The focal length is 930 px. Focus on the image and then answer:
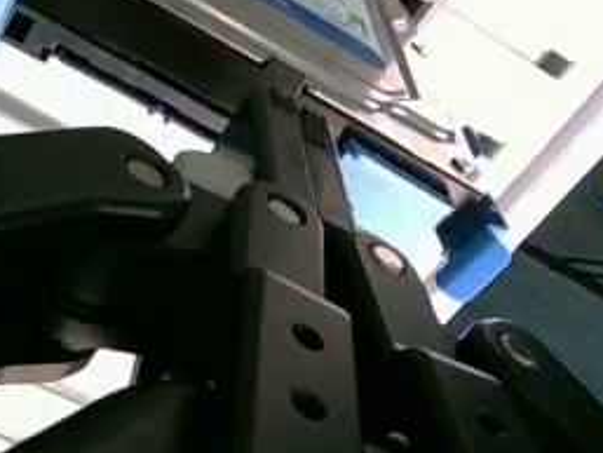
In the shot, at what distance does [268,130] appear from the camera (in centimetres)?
14.9

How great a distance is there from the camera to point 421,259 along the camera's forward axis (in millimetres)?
196

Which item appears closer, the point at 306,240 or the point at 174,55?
the point at 306,240

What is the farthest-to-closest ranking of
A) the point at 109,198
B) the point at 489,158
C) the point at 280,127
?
the point at 489,158, the point at 280,127, the point at 109,198

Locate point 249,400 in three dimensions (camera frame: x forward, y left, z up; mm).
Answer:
(81, 5, -15)

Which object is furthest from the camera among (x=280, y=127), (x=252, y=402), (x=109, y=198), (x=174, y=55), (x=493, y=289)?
(x=493, y=289)

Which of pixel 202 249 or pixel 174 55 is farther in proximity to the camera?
pixel 174 55

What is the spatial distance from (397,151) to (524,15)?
176 millimetres

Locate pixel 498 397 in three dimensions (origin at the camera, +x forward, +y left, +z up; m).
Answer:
(0.101, -0.021, -0.018)

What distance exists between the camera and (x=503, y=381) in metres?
0.113

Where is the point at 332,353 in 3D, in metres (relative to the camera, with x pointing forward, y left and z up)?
(0.094, -0.003, -0.013)

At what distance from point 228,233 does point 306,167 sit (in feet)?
0.103

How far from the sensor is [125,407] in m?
0.084

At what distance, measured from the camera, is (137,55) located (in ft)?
0.561

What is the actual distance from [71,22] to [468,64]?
21.0 centimetres

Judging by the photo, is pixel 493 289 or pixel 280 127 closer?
pixel 280 127

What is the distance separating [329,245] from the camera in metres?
0.129

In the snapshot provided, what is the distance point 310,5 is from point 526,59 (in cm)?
15.9

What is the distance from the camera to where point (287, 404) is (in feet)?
0.273

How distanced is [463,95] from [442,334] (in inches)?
9.75

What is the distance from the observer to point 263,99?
0.159 metres

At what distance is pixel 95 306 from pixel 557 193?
0.987ft

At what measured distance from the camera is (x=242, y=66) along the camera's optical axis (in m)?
0.175
